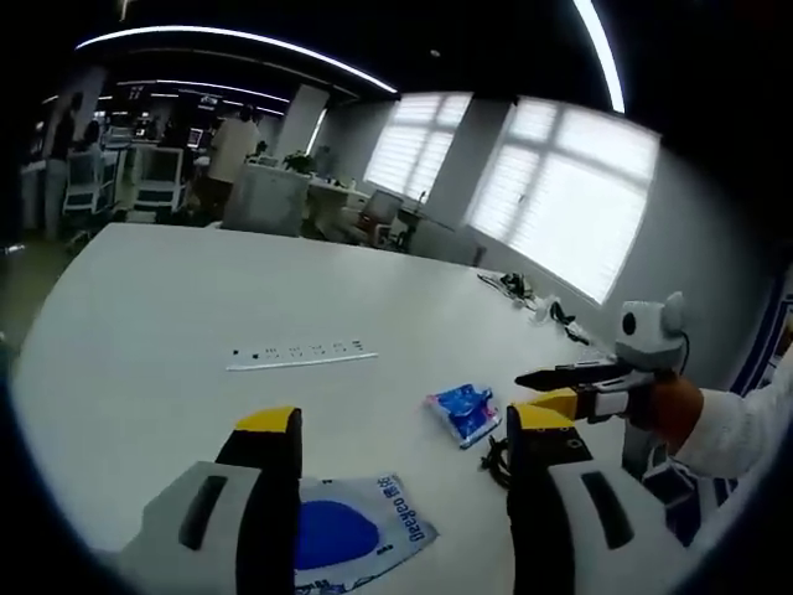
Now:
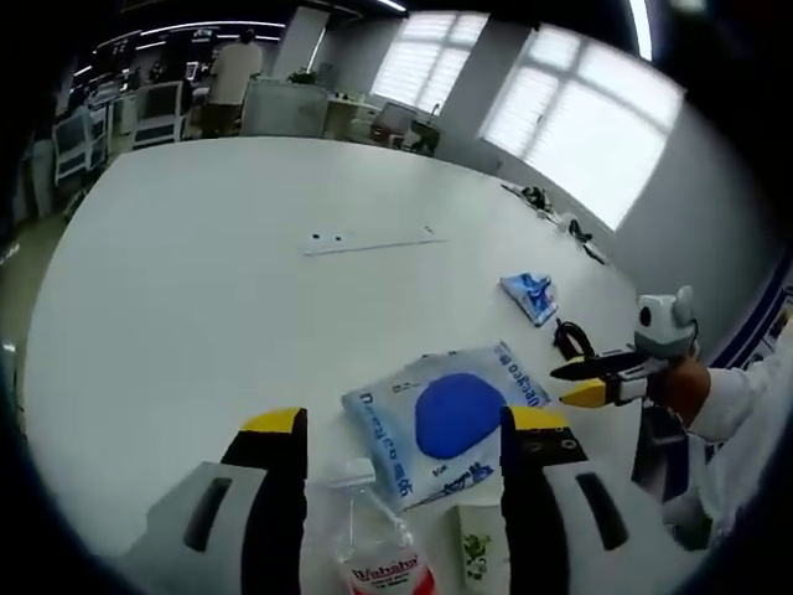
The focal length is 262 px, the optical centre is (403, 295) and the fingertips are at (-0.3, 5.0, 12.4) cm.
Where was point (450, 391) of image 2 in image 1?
[317, 515]
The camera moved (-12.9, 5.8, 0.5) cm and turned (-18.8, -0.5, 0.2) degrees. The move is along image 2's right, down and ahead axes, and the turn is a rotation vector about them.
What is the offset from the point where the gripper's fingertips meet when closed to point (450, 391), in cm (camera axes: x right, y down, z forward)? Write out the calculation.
In image 1: (317, 515)
Lens distortion: too large to triangulate
Depth ≈ 23.8 cm
Right of the camera ≈ 4.5 cm
Down from the camera ≈ 9.3 cm
From the fingertips = (right, down, depth) − fingertips = (4.5, 9.3, 23.8) − (-0.3, 5.0, 12.4) = (4.8, 4.3, 11.4) cm
If I closed now, would that point be between the fingertips? no
